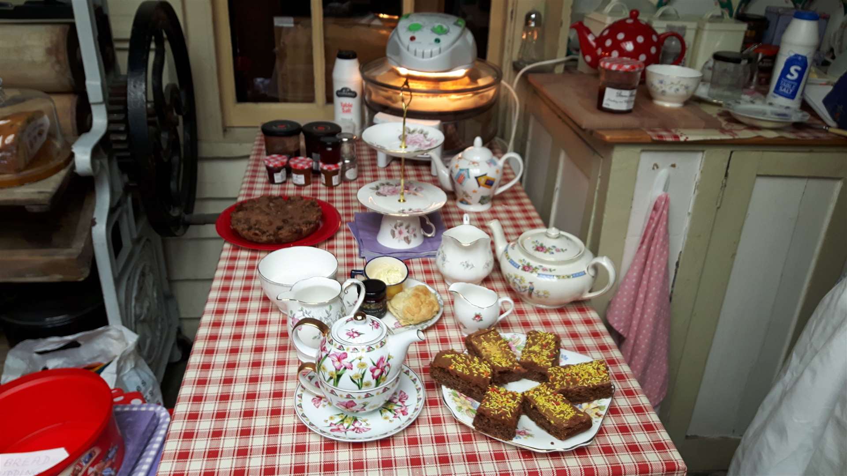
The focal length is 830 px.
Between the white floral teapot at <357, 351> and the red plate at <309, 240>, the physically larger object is the red plate.
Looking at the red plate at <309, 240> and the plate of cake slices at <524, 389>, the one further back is the red plate.
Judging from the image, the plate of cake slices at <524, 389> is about 0.3 metres long.
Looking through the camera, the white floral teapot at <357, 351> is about 1.2 metres away.
